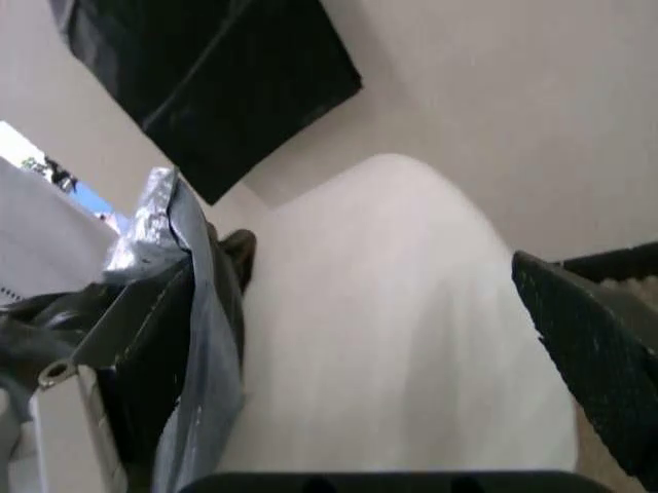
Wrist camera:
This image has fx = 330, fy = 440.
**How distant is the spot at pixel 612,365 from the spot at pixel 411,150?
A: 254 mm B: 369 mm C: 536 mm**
B: 369 mm

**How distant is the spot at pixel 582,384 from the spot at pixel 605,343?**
13 mm

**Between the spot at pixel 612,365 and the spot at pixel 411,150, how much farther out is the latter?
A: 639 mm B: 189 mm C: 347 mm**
C: 347 mm

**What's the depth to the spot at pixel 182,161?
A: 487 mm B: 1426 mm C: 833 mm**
A: 487 mm

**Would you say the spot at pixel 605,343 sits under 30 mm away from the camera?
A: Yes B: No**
B: No

